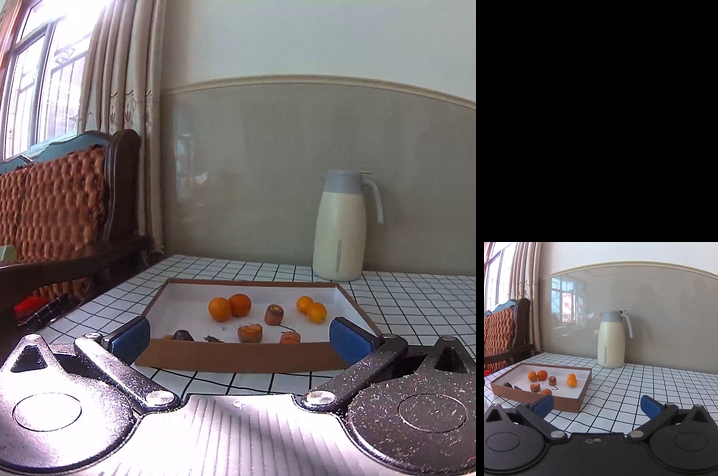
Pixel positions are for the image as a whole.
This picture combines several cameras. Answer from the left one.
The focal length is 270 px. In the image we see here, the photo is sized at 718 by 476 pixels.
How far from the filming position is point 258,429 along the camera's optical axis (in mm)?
49

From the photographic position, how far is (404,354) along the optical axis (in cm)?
7.8

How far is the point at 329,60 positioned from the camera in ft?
2.245

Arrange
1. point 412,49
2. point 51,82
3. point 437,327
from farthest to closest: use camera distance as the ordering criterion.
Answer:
1. point 51,82
2. point 412,49
3. point 437,327

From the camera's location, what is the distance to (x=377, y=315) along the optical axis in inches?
18.18

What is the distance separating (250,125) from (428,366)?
809 millimetres

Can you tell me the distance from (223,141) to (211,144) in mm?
41

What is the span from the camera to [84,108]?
81.4 centimetres

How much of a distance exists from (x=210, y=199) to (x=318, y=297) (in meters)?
0.481

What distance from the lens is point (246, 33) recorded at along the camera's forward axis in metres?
0.730

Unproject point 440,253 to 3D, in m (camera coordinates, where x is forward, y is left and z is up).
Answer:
(0.681, -0.627, -0.040)

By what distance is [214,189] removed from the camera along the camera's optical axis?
2.764 ft

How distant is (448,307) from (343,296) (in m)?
0.280

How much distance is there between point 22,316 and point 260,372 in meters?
0.647

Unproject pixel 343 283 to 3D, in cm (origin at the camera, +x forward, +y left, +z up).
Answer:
(63.0, -25.9, -11.1)

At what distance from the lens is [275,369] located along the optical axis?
1.031 feet

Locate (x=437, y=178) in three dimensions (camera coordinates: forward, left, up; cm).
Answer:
(65.0, -59.9, 19.0)

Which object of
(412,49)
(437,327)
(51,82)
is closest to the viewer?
(437,327)

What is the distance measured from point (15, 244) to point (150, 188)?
0.615 metres

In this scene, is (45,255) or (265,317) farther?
(45,255)

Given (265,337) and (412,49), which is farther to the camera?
(412,49)

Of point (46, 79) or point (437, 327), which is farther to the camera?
point (46, 79)

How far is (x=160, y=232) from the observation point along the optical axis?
88.1 centimetres
